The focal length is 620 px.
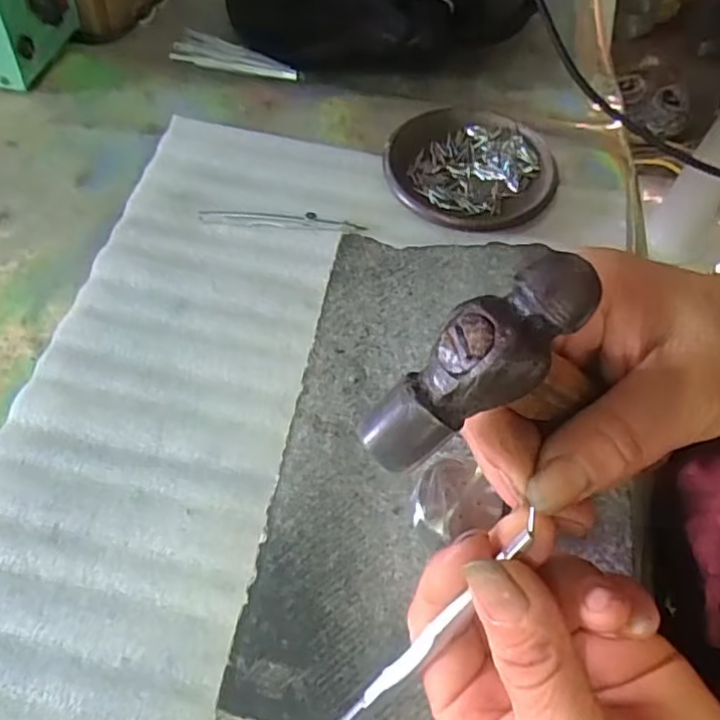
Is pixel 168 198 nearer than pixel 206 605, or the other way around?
pixel 206 605

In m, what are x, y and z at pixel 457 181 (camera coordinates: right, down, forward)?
(0.067, -0.123, 0.428)

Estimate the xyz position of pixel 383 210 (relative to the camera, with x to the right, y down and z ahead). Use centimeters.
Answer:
(1.5, -9.9, 41.4)

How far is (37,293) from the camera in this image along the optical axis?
0.380 metres

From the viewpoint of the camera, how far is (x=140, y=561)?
11.78 inches

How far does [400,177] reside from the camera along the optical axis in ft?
1.388

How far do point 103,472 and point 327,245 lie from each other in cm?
18.8

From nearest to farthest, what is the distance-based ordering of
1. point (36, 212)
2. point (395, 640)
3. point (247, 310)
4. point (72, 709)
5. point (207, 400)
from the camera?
point (395, 640), point (72, 709), point (207, 400), point (247, 310), point (36, 212)

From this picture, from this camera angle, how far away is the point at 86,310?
1.216 ft

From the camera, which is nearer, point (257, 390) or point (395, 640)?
point (395, 640)

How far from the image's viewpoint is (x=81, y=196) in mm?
421

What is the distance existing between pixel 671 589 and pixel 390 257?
0.218m

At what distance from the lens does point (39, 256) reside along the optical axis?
39.6 centimetres

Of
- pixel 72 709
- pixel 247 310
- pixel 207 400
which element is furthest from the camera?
pixel 247 310

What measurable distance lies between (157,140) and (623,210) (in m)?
0.324

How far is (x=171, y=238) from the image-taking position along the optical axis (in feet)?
1.316

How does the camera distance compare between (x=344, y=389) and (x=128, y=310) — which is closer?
(x=344, y=389)

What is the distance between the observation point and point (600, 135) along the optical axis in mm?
472

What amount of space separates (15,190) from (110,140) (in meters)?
0.073

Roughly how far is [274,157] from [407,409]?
1.102 ft

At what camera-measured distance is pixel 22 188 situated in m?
0.429

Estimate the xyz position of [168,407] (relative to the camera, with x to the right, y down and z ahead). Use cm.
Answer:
(-10.4, 2.6, 34.0)

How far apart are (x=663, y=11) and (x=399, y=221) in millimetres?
1364
